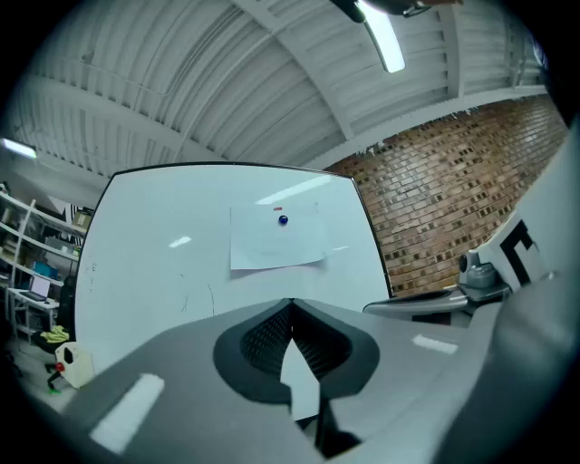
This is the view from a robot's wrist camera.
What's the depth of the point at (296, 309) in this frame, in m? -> 0.092 m from the camera.
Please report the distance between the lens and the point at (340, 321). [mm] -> About 67 mm from the camera.
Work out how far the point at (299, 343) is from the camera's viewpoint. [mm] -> Its depth is about 89 mm.
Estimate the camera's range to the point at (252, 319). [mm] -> Estimated at 68 mm.
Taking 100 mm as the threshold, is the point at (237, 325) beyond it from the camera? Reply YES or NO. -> NO.
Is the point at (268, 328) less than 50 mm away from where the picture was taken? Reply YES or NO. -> NO.
